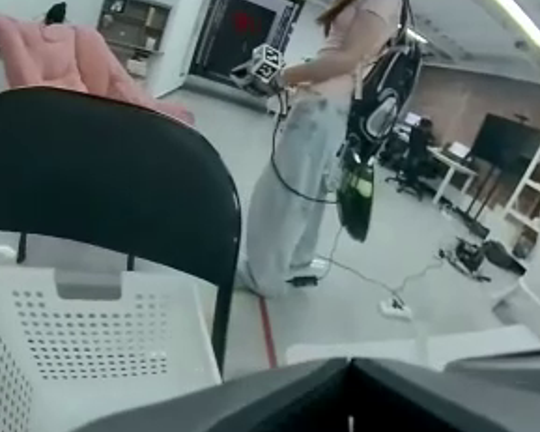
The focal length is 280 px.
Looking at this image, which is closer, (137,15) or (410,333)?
(410,333)

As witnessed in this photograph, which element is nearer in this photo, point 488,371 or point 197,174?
point 488,371

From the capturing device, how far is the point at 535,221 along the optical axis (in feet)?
7.551

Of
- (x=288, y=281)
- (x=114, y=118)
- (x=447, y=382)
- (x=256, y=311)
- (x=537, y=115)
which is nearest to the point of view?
(x=447, y=382)

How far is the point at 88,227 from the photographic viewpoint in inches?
13.69

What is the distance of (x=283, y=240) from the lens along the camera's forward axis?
3.616ft

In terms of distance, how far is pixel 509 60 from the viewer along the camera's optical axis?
325.9cm

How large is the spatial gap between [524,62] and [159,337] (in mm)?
5538

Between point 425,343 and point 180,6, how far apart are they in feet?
14.067

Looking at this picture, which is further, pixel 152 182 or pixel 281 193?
pixel 281 193

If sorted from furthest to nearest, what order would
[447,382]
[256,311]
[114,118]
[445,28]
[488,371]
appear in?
[445,28]
[256,311]
[114,118]
[488,371]
[447,382]

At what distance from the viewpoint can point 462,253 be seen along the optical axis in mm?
2201

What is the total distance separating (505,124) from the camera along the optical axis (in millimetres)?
2991

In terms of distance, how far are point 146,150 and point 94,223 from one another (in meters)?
0.112

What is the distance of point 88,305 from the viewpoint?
329 millimetres

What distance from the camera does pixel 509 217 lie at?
9.488ft

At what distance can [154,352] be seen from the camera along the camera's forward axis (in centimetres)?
39.6

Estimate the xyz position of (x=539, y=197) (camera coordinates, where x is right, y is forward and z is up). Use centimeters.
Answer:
(340.5, 256.8, 26.2)

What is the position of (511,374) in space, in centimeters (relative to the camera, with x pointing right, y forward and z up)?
(9.6, 8.0, -6.9)

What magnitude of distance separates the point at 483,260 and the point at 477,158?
197.2 cm

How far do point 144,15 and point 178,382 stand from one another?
4080 millimetres

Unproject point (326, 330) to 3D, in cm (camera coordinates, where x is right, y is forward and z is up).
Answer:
(23.0, 117.0, -50.4)

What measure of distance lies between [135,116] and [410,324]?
4.890ft
